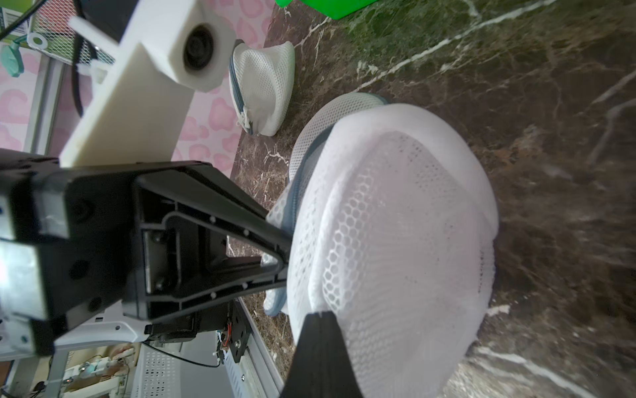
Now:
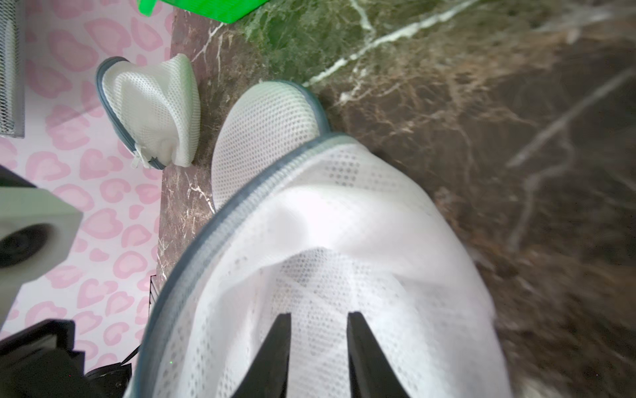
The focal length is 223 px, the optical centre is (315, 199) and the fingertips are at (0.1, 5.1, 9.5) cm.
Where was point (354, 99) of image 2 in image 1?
[455, 68]
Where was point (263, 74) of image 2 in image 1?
[363, 57]
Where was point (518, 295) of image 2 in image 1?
[592, 195]
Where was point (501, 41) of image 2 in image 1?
[597, 15]
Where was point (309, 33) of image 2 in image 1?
[416, 23]
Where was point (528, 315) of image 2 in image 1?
[600, 208]
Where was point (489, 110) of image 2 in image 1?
[581, 64]
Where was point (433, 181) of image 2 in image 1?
[523, 121]
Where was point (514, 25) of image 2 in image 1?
[609, 4]
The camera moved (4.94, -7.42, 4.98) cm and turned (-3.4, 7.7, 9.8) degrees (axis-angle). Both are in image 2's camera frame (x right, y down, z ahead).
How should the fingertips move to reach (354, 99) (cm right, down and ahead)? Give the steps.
In image 1: (455, 68)
Lens distortion: small, but non-square pixels can throw off triangulation
Depth by eye ≈ 15.8 cm
Right of the camera ≈ 2.8 cm
Down from the camera ≈ -6.6 cm
From the fingertips = (right, down, depth) - fingertips = (2.8, -6.6, 15.8) - (0.1, 5.1, 9.5) = (2.7, -11.7, 6.3) cm
Would closing now pinch that exact spot? no
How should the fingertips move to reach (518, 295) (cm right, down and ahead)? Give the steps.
In image 1: (592, 195)
Lens distortion: small
Without the rotation = (592, 195) rotated by (3.4, -7.7, -9.8) degrees = (523, 144)
Parallax in y = 144 - 295 = -151 px
Pixels from centre = 144 - 199 = -55 px
Depth = (focal length × move down - pixels from centre × move ahead) / parallax = (223 × (-7.42) - (-55) × 4.98) / (-151) = (-1654.66 - (-273.9)) / (-151) = -1380.76 / (-151) = 9.1 cm
Right of the camera ≈ 8.4 cm
Down from the camera ≈ 3.7 cm
From the fingertips = (right, down, depth) - fingertips = (8.4, 3.7, 9.1) - (0.1, 5.1, 9.5) = (8.3, -1.4, -0.4) cm
Would closing now pinch that exact spot? no
